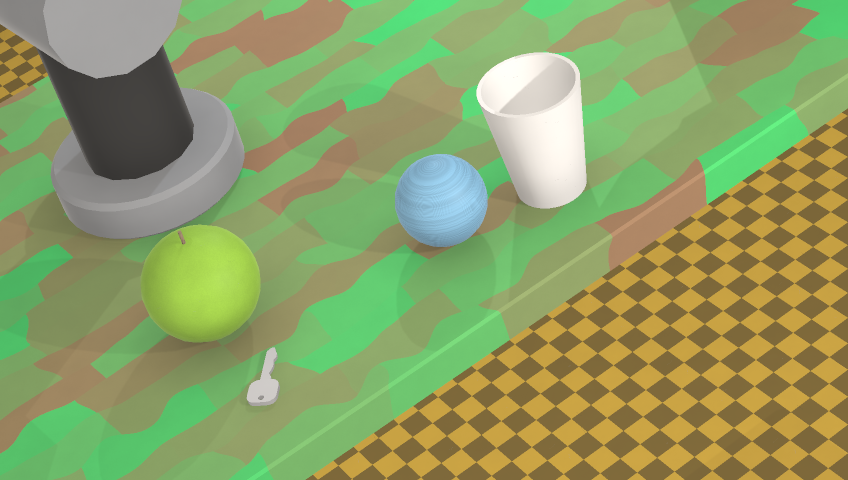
(1) What's the length of the vector from the key at column 265, row 383 to the cup at column 540, row 137 in m?
Solution: 0.24 m
(2) Depth of the key at column 265, row 383 from the viewer in m?
Solution: 1.23 m
(3) Depth estimate for point column 395, row 408, please. (Unit: m)
Solution: 1.22 m
